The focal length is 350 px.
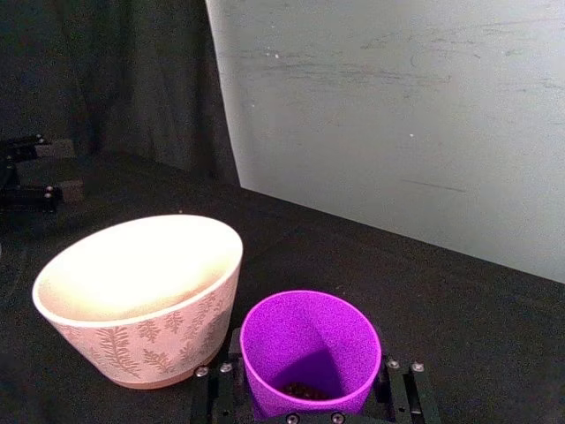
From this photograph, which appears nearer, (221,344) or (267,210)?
(221,344)

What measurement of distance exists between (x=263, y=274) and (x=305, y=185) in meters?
0.539

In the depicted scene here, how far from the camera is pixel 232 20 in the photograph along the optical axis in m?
0.833

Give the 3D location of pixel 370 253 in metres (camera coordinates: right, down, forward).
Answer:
(0.094, 0.044, 0.371)

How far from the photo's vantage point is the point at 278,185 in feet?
3.075

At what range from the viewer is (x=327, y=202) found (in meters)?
0.849

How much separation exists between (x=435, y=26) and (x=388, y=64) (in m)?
0.095

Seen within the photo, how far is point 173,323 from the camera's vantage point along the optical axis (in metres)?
0.196

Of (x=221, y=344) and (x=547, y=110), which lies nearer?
(x=221, y=344)

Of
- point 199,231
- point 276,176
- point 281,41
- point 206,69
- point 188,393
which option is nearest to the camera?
point 188,393

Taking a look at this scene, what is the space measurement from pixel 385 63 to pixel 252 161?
17.55 inches

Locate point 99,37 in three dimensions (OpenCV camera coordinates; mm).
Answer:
(-407, -390, 767)

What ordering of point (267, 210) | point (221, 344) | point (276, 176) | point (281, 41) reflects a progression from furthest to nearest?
1. point (276, 176)
2. point (281, 41)
3. point (267, 210)
4. point (221, 344)

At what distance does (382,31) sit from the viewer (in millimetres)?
618

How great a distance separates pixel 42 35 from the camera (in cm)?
71.6

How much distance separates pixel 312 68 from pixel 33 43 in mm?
581

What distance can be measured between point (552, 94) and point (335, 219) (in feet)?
1.237

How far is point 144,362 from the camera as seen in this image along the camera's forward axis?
0.668 feet

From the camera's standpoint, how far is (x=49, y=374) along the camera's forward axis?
251 millimetres

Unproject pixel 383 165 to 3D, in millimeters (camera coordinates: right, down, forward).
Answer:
(209, -96, 715)

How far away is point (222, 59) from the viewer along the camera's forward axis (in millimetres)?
894

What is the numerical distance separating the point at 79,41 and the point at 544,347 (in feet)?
3.070

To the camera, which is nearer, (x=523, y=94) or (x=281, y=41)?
(x=523, y=94)
